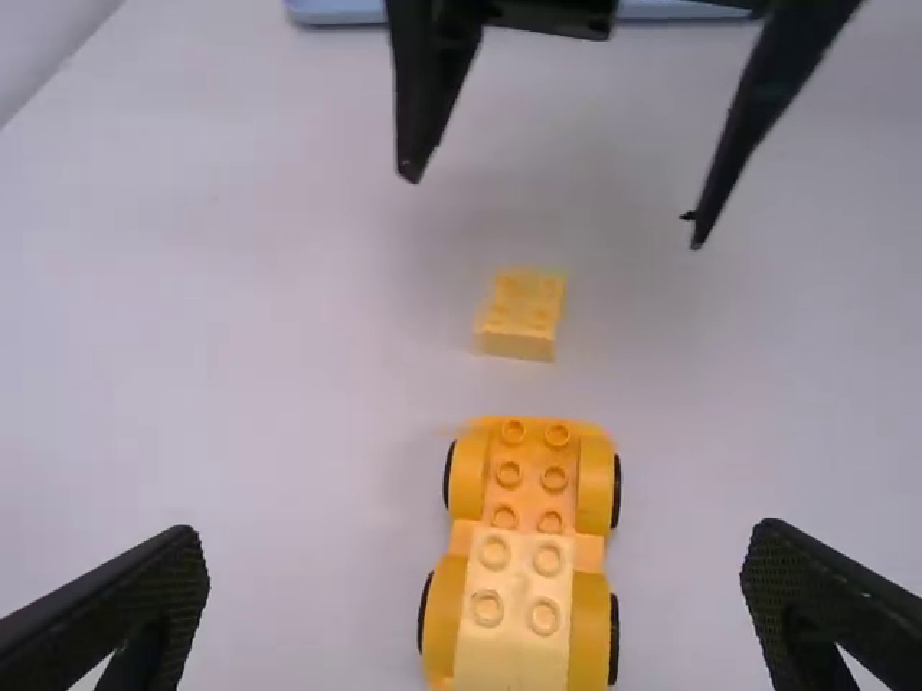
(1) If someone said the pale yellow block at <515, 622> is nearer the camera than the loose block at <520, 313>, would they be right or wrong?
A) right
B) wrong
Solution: A
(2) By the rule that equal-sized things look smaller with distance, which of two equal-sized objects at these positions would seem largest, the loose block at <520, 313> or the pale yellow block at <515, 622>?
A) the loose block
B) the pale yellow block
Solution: B
